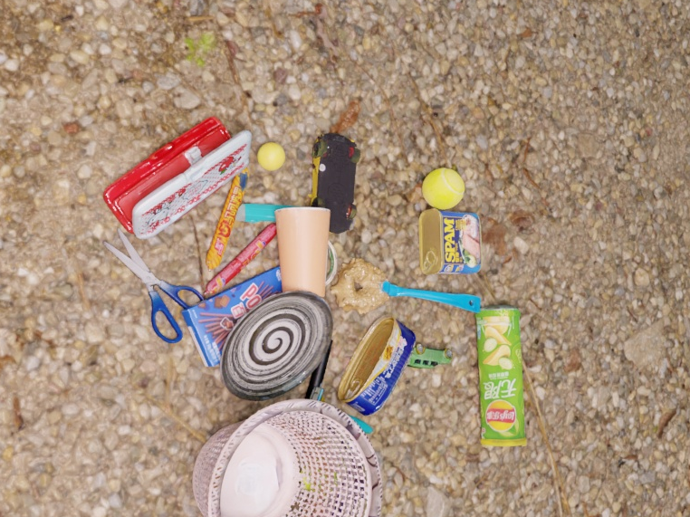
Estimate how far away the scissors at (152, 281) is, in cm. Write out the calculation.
Edges: (103, 241), (187, 307)
Physical size parallel to the image plane ≈ 14.2 cm
Apparent size = √((187 − 103)² + (307 − 241)²) = 107 px
Focal length ≈ 830 px
Depth = focal length × physical size ÷ apparent size = 830 × 14.2 ÷ 107 = 110.1 cm
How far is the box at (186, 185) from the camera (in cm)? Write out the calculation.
Edges: (120, 223), (248, 130)
Physical size parallel to the image plane ≈ 20.9 cm
Apparent size = √((248 − 120)² + (223 − 130)²) = 158 px
Depth = focal length × physical size ÷ apparent size = 830 × 20.9 ÷ 158 = 109.8 cm
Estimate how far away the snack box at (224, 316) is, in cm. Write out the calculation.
Edges: (184, 319), (280, 271)
Physical size parallel to the image plane ≈ 14.9 cm
Apparent size = √((280 − 184)² + (319 − 271)²) = 107 px
Depth = focal length × physical size ÷ apparent size = 830 × 14.9 ÷ 107 = 115.6 cm
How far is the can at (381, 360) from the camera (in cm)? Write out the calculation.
Edges: (400, 322), (353, 407)
Physical size parallel to the image plane ≈ 14.3 cm
Apparent size = √((400 − 353)² + (407 − 322)²) = 97 px
Depth = focal length × physical size ÷ apparent size = 830 × 14.3 ÷ 97 = 122.4 cm
